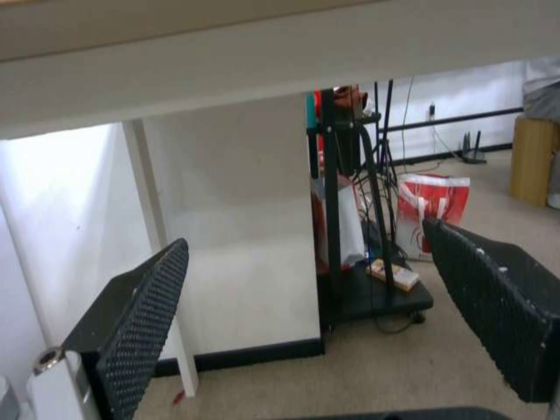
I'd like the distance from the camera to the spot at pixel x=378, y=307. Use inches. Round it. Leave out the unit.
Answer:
39
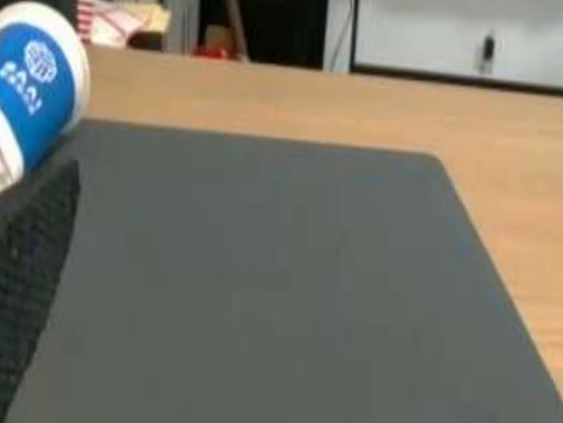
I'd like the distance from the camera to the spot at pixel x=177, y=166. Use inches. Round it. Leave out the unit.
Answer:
21
